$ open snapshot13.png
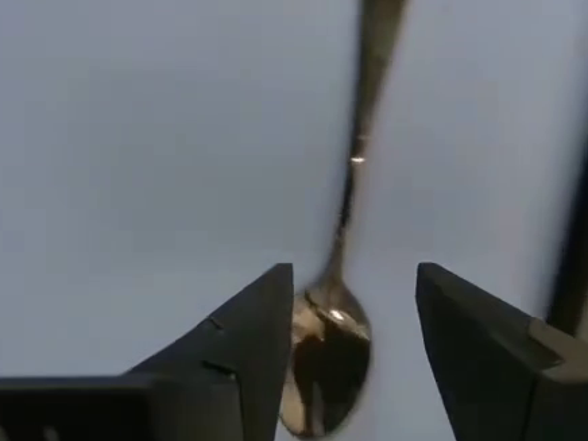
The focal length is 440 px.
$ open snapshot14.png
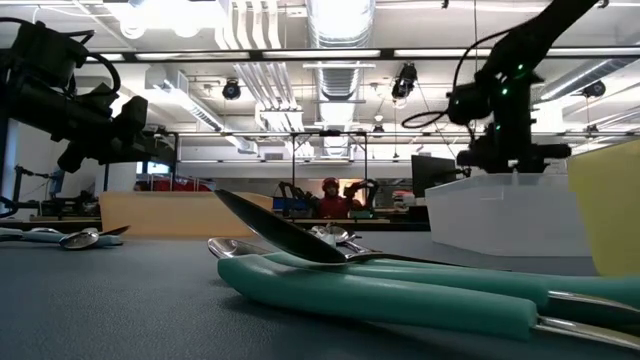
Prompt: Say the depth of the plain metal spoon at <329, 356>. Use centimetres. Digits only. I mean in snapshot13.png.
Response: 17.1

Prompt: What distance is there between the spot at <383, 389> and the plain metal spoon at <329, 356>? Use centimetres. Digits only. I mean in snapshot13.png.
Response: 2.8

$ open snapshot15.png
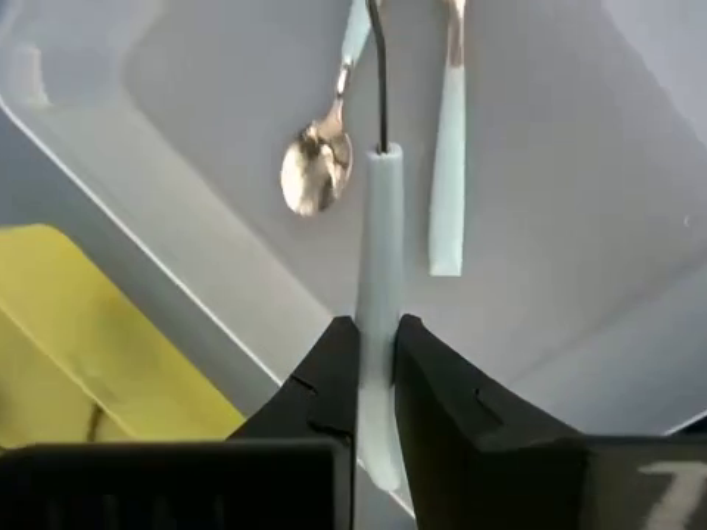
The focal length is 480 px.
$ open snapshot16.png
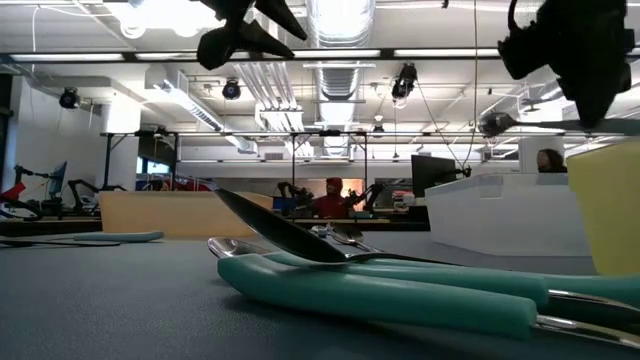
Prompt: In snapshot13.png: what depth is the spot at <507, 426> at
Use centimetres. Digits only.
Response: 6.6

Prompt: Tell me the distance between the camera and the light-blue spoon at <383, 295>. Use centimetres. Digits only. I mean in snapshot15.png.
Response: 9.5

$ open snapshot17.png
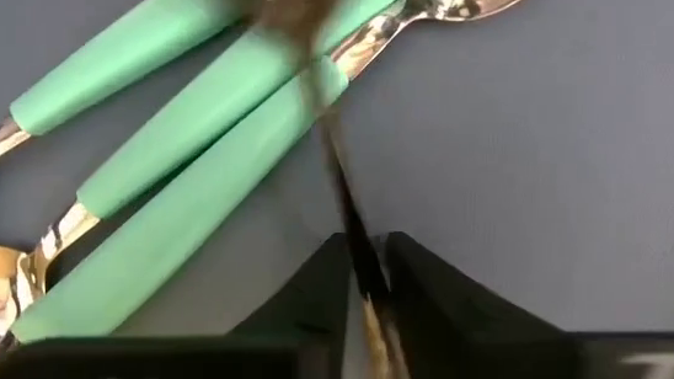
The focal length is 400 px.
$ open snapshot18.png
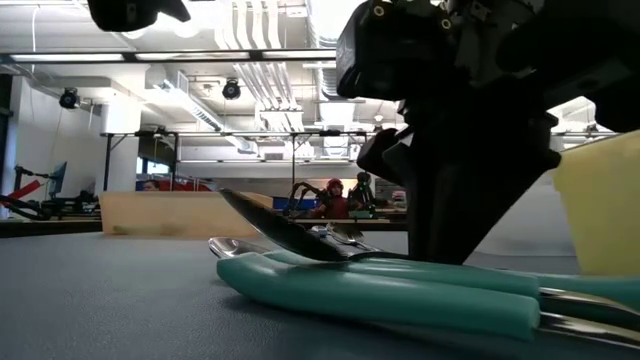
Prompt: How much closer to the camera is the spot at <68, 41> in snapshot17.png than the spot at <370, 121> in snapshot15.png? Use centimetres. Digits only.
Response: 9.6

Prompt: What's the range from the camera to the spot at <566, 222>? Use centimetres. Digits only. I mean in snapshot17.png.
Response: 10.2

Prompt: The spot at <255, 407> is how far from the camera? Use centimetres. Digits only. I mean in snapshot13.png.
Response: 6.7

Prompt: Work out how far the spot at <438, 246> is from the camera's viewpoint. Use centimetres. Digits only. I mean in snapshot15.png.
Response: 21.9

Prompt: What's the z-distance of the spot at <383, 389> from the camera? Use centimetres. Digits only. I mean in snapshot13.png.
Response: 17.7

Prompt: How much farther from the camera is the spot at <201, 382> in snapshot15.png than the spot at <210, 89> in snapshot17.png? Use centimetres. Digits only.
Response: 16.1

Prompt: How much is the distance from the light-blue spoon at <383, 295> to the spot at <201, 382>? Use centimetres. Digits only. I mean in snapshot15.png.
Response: 19.2

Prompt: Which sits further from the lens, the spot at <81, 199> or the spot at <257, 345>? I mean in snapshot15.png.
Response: spot at <81, 199>

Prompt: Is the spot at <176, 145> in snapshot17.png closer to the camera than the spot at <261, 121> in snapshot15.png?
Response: Yep.

